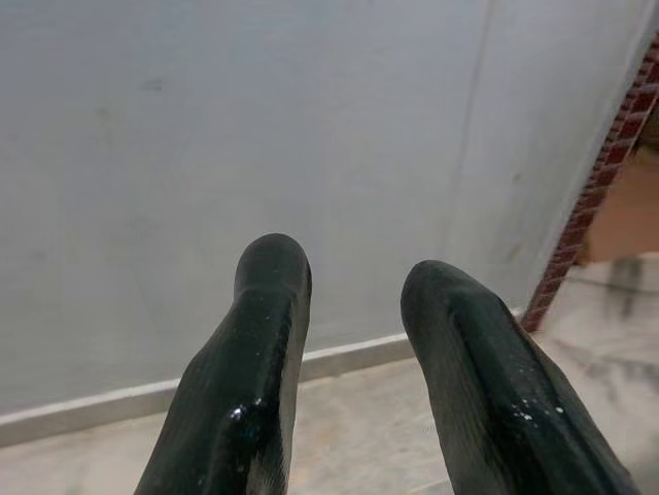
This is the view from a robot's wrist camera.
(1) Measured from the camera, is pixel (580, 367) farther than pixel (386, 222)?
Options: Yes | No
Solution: Yes
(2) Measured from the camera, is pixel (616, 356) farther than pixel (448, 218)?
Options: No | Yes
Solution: Yes
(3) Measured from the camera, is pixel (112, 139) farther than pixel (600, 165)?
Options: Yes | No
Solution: No
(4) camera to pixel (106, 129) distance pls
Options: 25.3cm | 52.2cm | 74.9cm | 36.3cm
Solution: 52.2cm
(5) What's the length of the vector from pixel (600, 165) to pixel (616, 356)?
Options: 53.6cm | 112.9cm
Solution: 53.6cm
